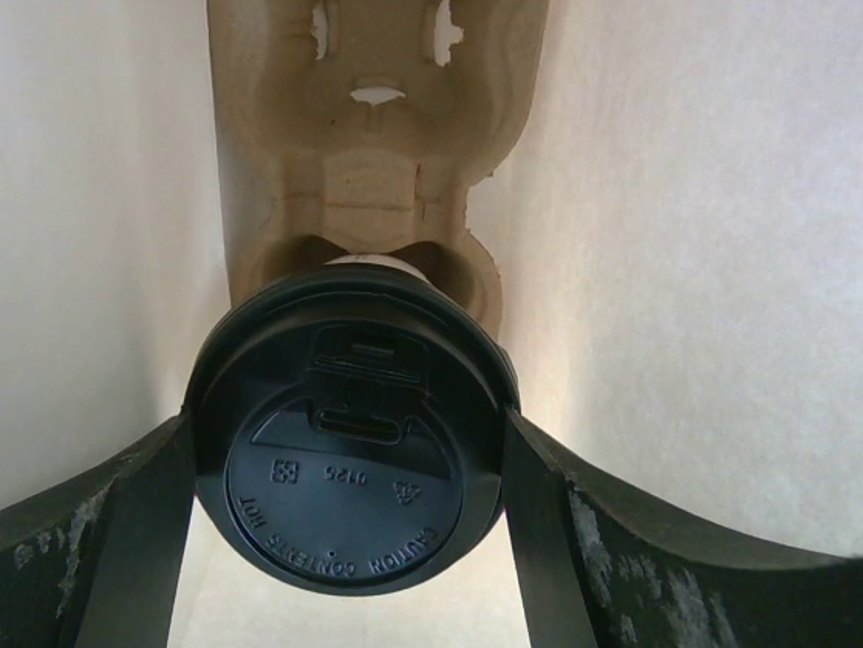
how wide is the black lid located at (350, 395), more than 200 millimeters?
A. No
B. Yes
A.
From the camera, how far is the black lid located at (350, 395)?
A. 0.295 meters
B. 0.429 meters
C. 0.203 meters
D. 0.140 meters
D.
